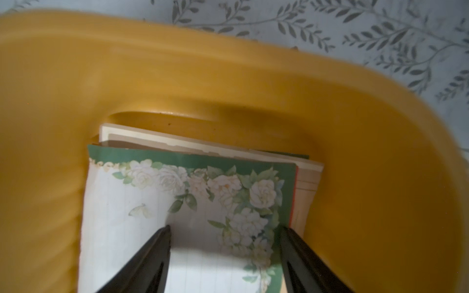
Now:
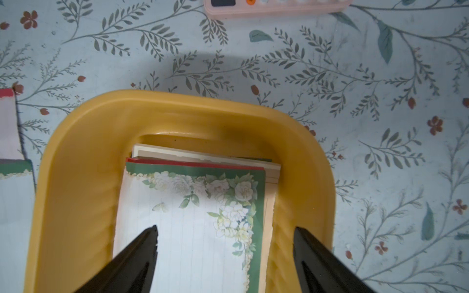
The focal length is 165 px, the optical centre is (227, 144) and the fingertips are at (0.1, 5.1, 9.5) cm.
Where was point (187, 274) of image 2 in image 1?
out of view
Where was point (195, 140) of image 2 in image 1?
[198, 124]
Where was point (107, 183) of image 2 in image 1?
[69, 183]
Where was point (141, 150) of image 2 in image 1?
[114, 133]
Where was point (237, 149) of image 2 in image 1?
[258, 139]
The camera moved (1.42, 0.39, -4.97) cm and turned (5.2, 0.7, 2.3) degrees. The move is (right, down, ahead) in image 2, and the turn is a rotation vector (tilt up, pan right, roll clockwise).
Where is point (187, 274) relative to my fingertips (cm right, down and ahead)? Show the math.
Match in image 1: out of view, so can't triangulate
Estimated depth ≈ 14.0 cm
Right of the camera ≈ -3.5 cm
Down from the camera ≈ 10.4 cm
Offset = (right, down, depth) - fingertips = (-3.5, 10.4, 14.0) - (0.1, 5.1, 9.5) = (-3.6, 5.3, 4.5) cm
Between the fingers? no
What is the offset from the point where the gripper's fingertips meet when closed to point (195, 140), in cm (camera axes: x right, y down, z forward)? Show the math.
Match in image 1: (198, 124)
Lens distortion: small
Without the rotation = (198, 124) rotated by (-5.2, -0.7, -2.3) degrees = (196, 140)
Shift in x = 196 - 195 = 1 px, too small to triangulate
Estimated depth ≈ 15.1 cm
Right of the camera = (x - centre x) · depth / focal length = (195 - 227) · 15.1 / 165 = -2.9 cm
Down from the camera = (y - centre y) · depth / focal length = (140 - 144) · 15.1 / 165 = -0.4 cm
Offset = (right, down, depth) - fingertips = (-2.9, -0.4, 15.1) - (0.1, 5.1, 9.5) = (-3.0, -5.5, 5.6) cm
Between the fingers? no
